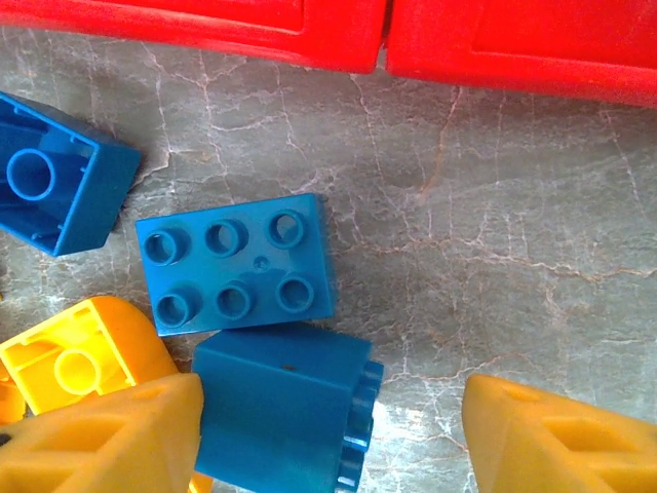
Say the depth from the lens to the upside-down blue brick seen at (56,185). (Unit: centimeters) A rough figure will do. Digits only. 10
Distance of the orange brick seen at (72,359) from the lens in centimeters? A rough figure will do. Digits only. 11
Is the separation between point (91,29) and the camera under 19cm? Yep
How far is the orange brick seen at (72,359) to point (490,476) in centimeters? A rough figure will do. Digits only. 11
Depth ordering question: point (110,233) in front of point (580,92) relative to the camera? Nope
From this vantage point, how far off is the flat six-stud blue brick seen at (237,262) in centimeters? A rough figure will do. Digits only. 10
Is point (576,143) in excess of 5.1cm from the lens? Yep
